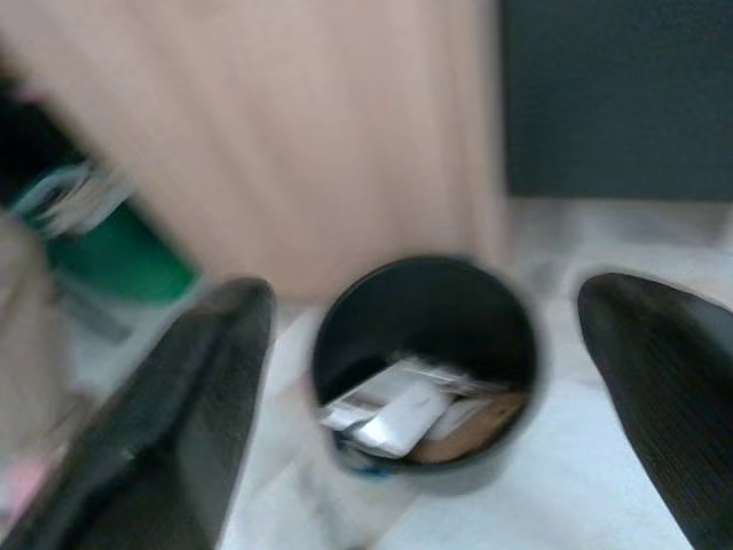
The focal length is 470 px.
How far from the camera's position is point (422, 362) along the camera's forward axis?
0.69 metres

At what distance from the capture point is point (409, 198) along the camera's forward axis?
2.111 feet

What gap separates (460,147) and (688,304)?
48.3 cm

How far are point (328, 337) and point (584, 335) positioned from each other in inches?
21.88

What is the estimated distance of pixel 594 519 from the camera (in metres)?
0.65

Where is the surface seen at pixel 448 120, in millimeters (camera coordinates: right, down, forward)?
(93, -159, 503)

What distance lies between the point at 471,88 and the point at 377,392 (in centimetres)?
37.6

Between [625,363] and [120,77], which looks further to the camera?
[120,77]

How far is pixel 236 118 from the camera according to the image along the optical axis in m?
0.60

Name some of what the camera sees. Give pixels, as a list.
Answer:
- bin (515, 344)

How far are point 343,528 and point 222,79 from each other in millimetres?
684

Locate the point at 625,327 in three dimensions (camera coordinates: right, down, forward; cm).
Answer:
(4.7, 1.1, 8.3)

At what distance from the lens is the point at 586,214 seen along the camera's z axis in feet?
2.93

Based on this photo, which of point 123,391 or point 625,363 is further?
point 625,363

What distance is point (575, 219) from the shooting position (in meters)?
0.90

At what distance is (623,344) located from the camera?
84 millimetres

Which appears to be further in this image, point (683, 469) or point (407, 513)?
point (407, 513)

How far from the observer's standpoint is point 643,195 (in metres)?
0.78
